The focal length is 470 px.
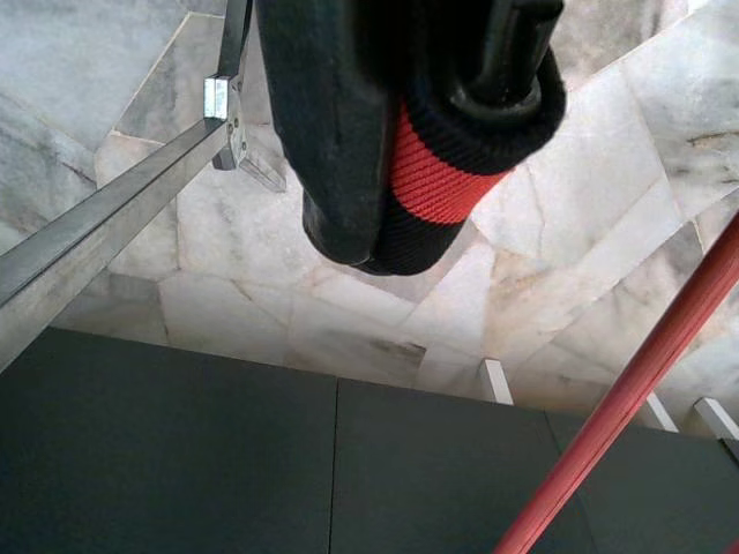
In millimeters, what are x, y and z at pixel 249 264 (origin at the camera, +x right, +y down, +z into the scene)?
(-205, -9, 803)

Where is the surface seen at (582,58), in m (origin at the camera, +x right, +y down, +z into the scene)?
(0.314, -0.312, 0.686)

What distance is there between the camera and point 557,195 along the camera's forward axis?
81.0cm

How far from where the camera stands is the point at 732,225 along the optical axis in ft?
0.360

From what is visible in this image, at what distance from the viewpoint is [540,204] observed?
81.1cm

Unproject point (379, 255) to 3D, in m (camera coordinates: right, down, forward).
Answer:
(0.002, -0.003, 0.080)

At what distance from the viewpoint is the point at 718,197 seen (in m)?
0.816

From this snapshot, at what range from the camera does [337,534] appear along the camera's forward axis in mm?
554

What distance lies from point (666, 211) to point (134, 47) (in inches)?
35.36

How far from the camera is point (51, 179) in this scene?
0.842 metres

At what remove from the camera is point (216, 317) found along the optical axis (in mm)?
845

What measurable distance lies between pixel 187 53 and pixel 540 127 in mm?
764

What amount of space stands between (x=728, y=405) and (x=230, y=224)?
43.83 inches

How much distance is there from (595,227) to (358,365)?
514 millimetres

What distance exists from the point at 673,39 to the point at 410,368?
71.3 centimetres

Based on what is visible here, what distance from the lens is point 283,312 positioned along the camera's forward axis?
0.841 meters

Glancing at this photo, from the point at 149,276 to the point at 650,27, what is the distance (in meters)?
0.869

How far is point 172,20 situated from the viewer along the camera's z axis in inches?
26.20
